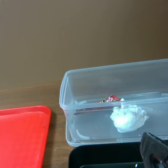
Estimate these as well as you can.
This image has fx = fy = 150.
To reach the tub located at (78, 88), the hand has to go right.
To be level with the tub located at (78, 88), the gripper must still advance thirty-four centimetres.
The red tray located at (15, 135) sits thirty-three centimetres from the gripper's fingertips.
